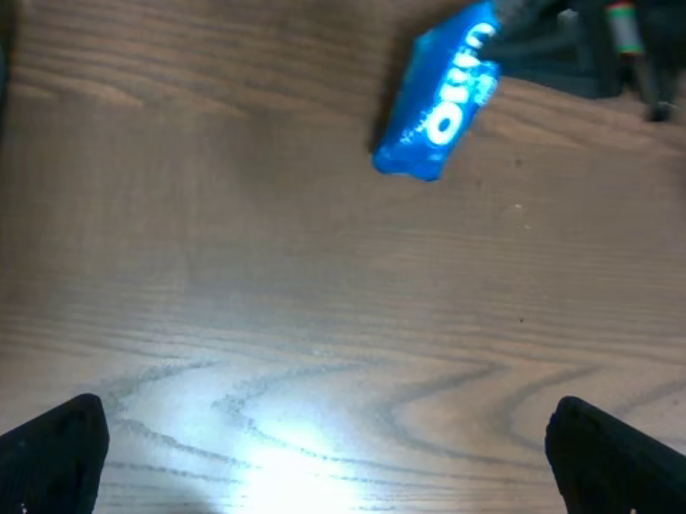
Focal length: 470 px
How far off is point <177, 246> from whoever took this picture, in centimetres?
33.3 cm.
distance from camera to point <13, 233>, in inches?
12.3 in.
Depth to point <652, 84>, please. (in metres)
0.252 m.
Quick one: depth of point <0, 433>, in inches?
12.3 in.
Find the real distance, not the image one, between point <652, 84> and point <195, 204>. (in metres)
0.291 m.
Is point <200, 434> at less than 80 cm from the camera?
Yes.
